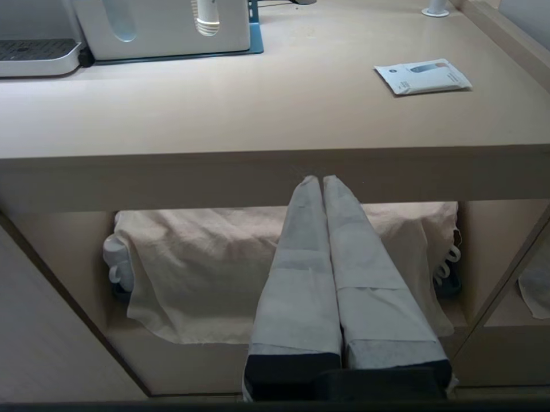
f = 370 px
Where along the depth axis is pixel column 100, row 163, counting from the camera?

approximately 48.6 cm

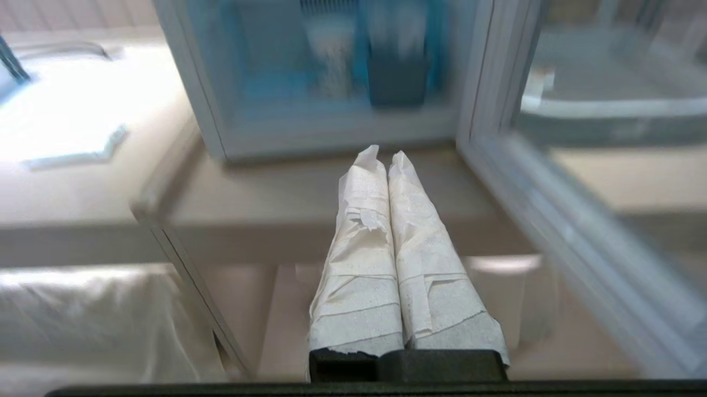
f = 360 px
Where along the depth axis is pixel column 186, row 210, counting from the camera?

approximately 46.0 cm

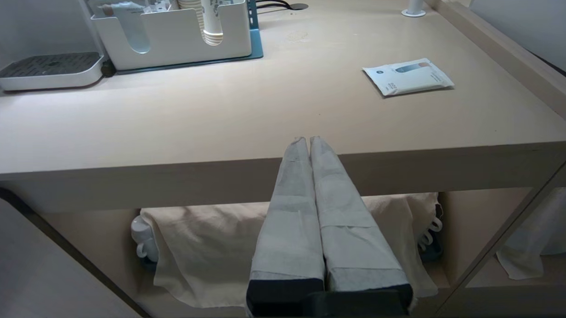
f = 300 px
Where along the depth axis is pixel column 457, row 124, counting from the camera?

approximately 43.2 cm

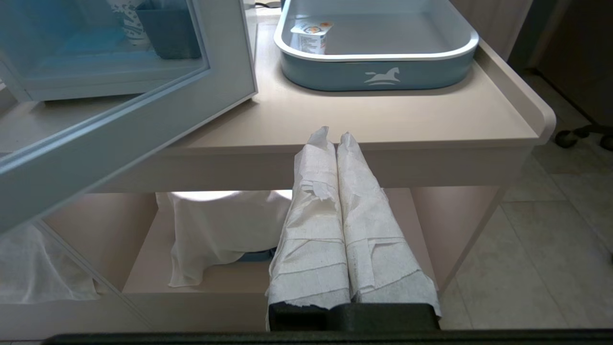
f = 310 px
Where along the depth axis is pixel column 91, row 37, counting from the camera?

approximately 58.1 cm

